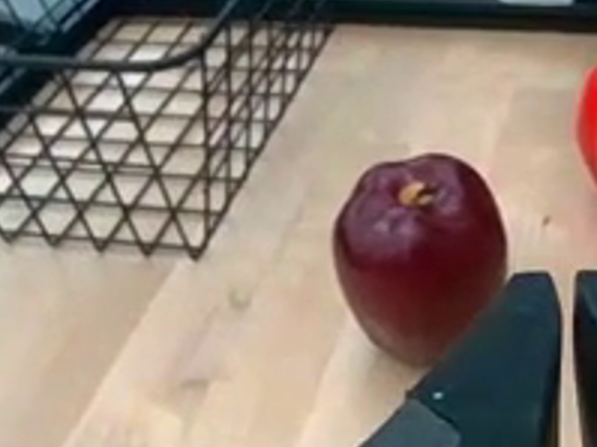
Input: Can you see whether the spot at pixel <367, 175> or the spot at pixel <187, 253> is farther from the camera?
Output: the spot at pixel <187, 253>
Input: What's the camera depth reading for the spot at pixel <265, 136> (centimetres)?
Output: roughly 56.3 cm
Input: How far is the spot at pixel <187, 253> from the spot at pixel <448, 124> (centimetres)?
Output: roughly 16.4 cm
